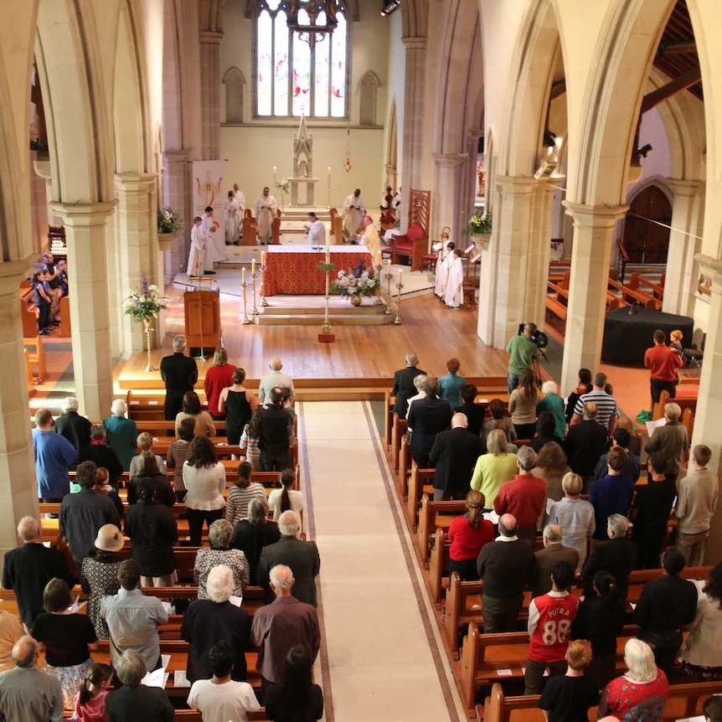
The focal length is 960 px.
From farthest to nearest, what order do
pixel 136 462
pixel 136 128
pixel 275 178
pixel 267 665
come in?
pixel 275 178 > pixel 136 128 > pixel 136 462 > pixel 267 665

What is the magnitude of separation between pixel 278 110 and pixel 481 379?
68.7 feet

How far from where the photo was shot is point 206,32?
23312 mm

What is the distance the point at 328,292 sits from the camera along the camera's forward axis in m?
17.4

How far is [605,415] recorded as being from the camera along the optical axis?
9688mm

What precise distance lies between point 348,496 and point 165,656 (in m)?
4.41

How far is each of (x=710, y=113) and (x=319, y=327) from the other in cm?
954

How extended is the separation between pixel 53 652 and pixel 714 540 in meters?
5.71

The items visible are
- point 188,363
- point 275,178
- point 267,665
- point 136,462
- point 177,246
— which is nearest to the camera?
point 267,665

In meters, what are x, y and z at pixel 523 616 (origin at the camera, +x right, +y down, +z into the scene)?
(1.18, 1.86, 6.95)

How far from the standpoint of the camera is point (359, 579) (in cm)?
882

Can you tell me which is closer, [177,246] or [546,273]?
[546,273]

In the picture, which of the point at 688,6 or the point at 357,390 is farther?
the point at 357,390

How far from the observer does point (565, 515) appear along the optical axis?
24.0ft

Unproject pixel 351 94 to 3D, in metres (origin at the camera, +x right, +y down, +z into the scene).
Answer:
(-0.33, -9.01, 32.28)

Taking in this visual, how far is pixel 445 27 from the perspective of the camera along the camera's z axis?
21.1 meters

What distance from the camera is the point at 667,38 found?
14.9 meters

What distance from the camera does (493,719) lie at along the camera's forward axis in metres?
5.77

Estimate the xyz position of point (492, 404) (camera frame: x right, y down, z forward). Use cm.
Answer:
(121, 39, 874)

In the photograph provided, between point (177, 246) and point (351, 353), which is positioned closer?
point (351, 353)

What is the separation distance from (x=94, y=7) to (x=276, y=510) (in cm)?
674

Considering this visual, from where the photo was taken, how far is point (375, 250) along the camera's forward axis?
20.0 meters

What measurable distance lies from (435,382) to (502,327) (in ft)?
22.3
